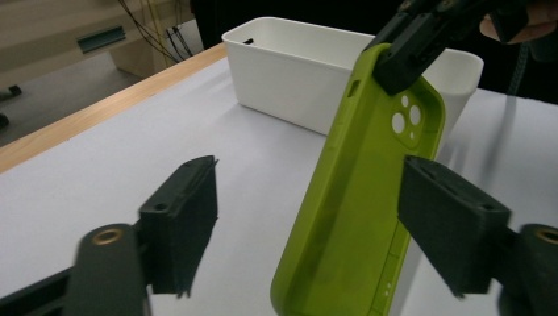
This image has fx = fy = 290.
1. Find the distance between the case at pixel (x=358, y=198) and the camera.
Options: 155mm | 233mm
155mm
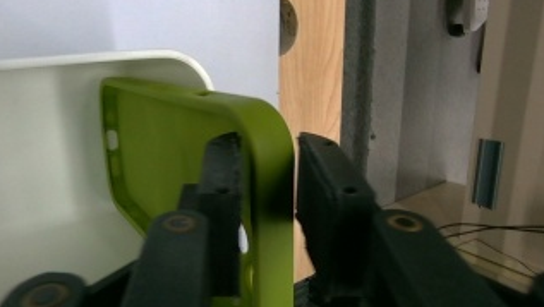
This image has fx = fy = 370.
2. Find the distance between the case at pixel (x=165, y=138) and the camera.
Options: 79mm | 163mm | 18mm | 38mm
163mm
